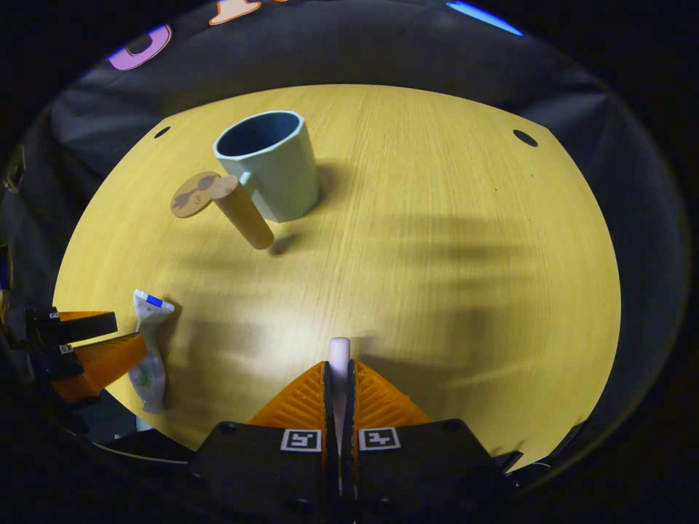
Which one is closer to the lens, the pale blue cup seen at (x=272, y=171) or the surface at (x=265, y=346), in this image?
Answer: the pale blue cup seen at (x=272, y=171)
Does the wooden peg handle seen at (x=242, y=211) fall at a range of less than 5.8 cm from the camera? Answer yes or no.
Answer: no
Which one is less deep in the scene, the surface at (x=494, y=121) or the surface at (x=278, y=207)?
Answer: the surface at (x=278, y=207)
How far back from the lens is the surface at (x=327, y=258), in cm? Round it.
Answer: 21 cm
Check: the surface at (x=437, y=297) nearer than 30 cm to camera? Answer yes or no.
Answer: yes
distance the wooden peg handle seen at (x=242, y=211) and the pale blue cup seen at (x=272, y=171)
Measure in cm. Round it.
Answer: 4 cm
